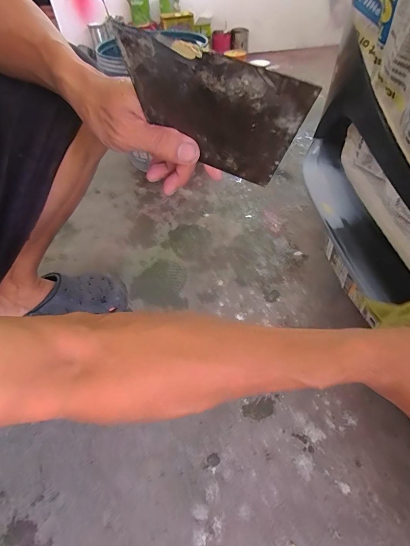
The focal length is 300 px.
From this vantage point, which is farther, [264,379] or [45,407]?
[264,379]

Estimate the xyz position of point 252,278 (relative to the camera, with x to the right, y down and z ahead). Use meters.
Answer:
(0.109, 0.014, 0.687)

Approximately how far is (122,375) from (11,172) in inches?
12.99

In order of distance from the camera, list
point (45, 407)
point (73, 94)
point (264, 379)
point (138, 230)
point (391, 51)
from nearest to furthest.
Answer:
point (45, 407)
point (264, 379)
point (73, 94)
point (391, 51)
point (138, 230)

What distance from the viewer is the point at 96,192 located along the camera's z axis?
96.9 centimetres

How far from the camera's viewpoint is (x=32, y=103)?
0.377 metres

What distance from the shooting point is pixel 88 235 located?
2.651ft

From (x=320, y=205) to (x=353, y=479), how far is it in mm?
422

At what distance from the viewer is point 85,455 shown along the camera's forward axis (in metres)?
0.462

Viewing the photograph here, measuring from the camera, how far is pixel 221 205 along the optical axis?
0.880 meters

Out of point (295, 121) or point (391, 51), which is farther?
point (391, 51)

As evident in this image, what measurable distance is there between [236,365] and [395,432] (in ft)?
1.316

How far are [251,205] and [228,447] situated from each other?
62.6cm

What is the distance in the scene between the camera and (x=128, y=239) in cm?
78.8

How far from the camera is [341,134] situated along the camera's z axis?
587mm

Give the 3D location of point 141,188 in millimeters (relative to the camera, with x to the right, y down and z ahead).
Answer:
(-204, -272, 964)

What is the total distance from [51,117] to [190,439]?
496 mm

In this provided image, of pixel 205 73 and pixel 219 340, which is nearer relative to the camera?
pixel 205 73

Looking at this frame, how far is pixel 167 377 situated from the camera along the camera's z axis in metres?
0.220

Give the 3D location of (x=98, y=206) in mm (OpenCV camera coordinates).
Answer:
(-322, -202, 909)

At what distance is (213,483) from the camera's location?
0.429 metres

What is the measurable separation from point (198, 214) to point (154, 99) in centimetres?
61.8

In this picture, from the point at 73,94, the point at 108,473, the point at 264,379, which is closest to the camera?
the point at 264,379
